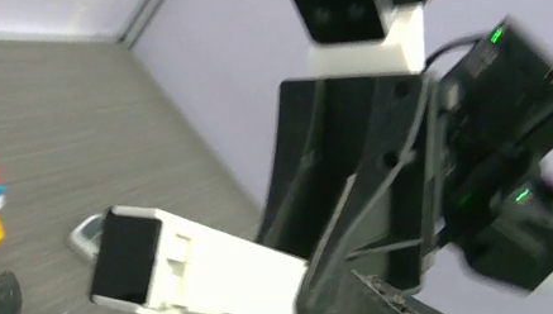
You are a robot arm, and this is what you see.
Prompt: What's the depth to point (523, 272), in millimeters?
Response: 356 mm

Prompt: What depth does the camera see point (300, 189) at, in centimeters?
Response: 26.0 cm

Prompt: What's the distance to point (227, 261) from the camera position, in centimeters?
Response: 17.1 cm

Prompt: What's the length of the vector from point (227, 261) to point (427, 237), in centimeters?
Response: 12.5 cm

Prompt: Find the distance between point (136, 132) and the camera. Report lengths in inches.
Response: 32.0 in

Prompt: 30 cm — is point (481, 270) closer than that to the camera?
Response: no

